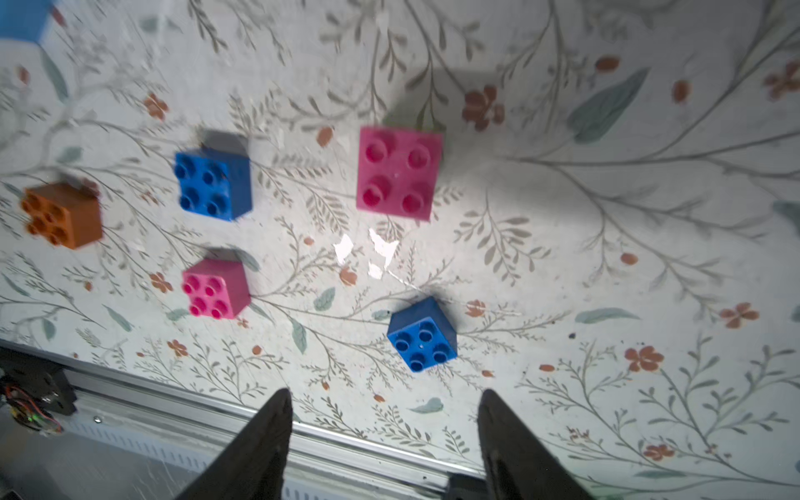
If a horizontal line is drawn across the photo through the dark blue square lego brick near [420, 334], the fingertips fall below it.
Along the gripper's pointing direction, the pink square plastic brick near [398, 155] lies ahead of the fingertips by 47 mm.
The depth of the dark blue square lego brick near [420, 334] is 163 mm.
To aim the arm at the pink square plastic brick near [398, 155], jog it 3 mm to the right and 69 mm up.
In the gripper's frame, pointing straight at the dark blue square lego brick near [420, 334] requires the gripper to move down.
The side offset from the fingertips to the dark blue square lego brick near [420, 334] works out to 18 mm to the right.
